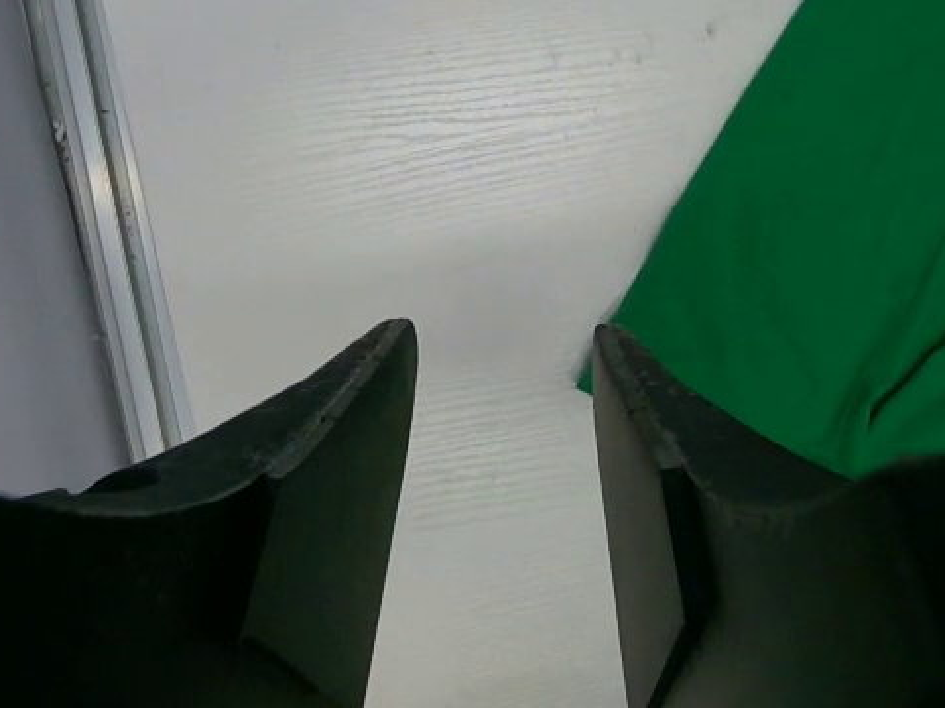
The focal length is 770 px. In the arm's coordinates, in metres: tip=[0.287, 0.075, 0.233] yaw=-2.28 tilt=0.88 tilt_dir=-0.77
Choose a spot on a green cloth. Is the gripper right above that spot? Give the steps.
Green cloth: pixel (918, 231)
Spot straight below the gripper: (485, 279)
Error right in the picture ≈ 0.210 m
Error up in the picture ≈ 0.024 m
Picture right, in the arm's axes = (cos(yaw), sin(yaw)) = (cos(-2.28), sin(-2.28)) = (-0.651, -0.759)
Picture up, in the arm's axes = (-sin(yaw), cos(yaw)) = (0.759, -0.651)
Move = error right * picture right + error up * picture up = 0.210 * (-0.651, -0.759) + 0.024 * (0.759, -0.651) = (-0.118, -0.175) m
Goal = tip + move = (0.287, 0.075) + (-0.118, -0.175) = (0.169, -0.100) m
Distance to move = sqrt((-0.118)^2 + (-0.175)^2) = 0.211 m
Lined up (within 0.02 m)? 0.211 >= 0.02, so no
